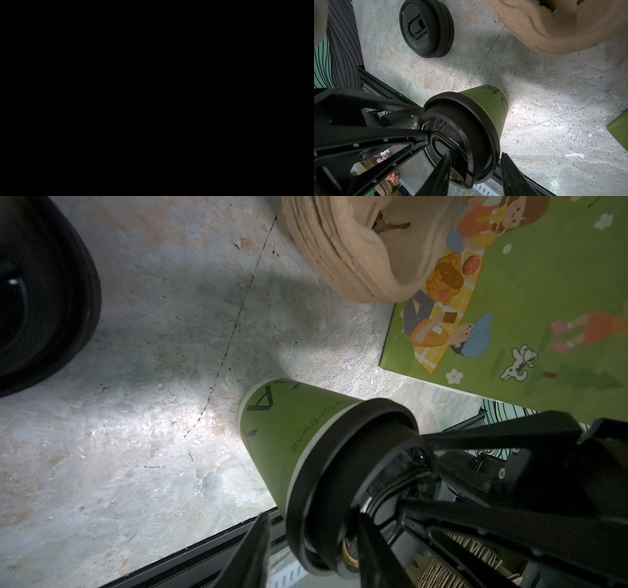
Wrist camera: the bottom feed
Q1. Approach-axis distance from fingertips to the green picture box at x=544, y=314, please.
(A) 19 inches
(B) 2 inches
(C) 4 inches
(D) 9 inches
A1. (C) 4 inches

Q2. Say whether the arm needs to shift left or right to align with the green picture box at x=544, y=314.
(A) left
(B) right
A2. (B) right

